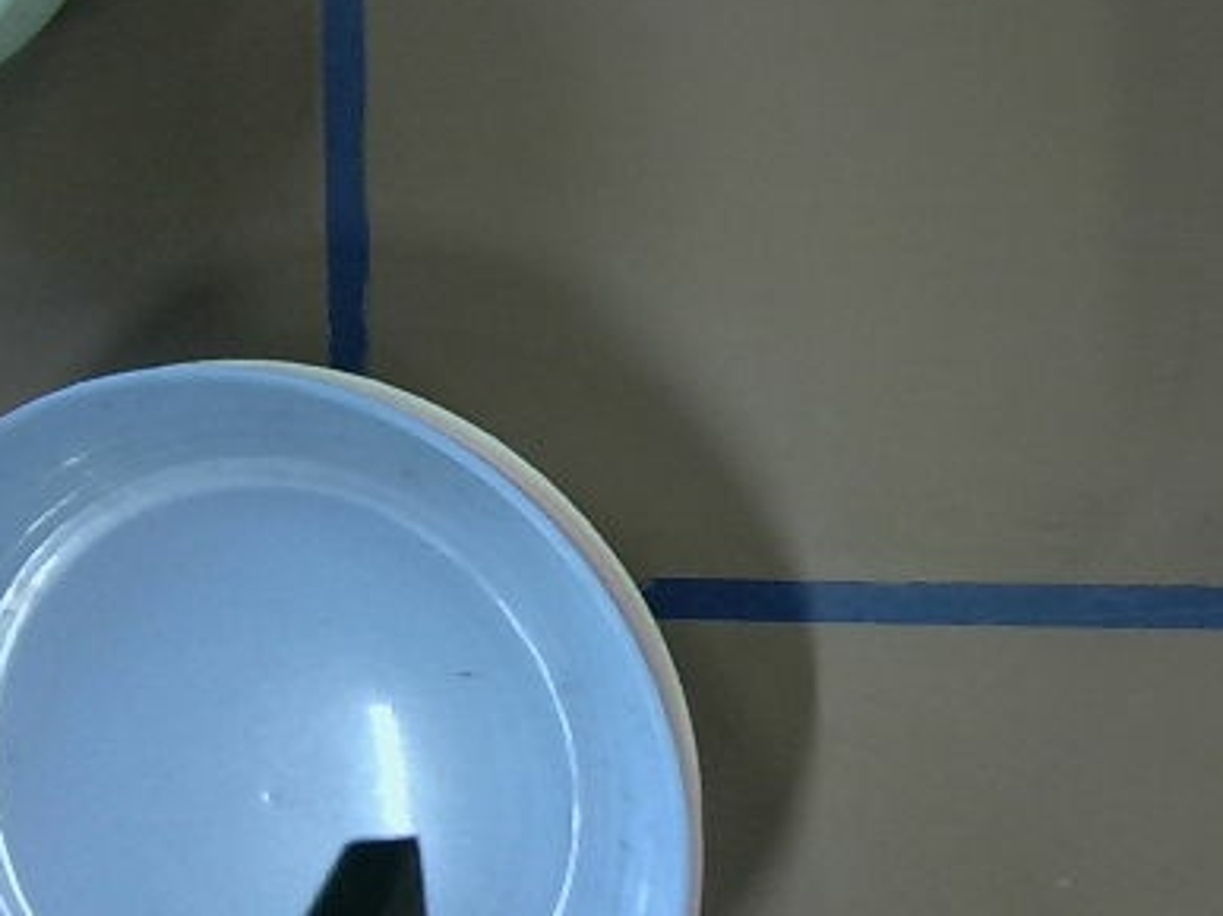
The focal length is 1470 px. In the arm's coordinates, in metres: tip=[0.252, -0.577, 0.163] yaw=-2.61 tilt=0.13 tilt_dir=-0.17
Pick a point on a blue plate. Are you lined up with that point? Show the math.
Blue plate: at (197, 626)
Where the gripper would land: (891, 567)
Error right in the picture ≈ -0.159 m
Error up in the picture ≈ -0.011 m
Picture right, in the arm's axes = (cos(yaw), sin(yaw)) = (cos(-2.61), sin(-2.61)) = (-0.862, -0.507)
Picture up, in the arm's axes = (-sin(yaw), cos(yaw)) = (0.507, -0.862)
Move = error right × picture right + error up × picture up = -0.159 × (-0.862, -0.507) + (-0.011) × (0.507, -0.862) = (0.131, 0.090) m
Goal = tip + move = (0.252, -0.577) + (0.131, 0.090) = (0.383, -0.487) m
Distance to move = √(0.131² + 0.090²) = 0.159 m
Lined up (within 0.02 m)? 0.159 ≥ 0.02, so no
